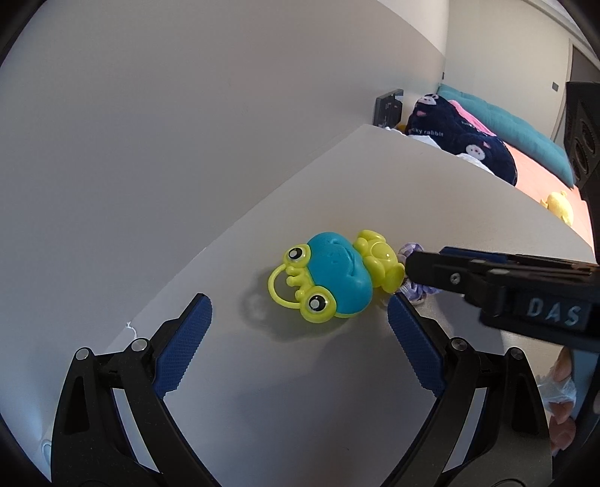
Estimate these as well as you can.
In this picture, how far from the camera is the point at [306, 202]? It's 201mm away.
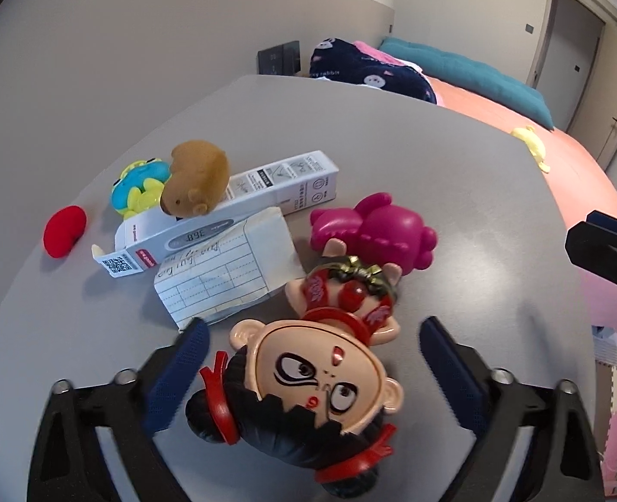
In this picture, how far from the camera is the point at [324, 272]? It's 100mm away.
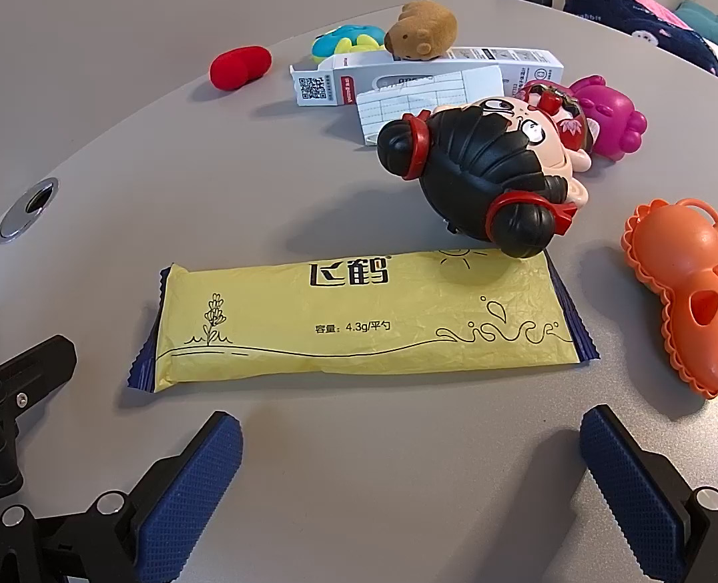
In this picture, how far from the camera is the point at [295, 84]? It's 221mm away.
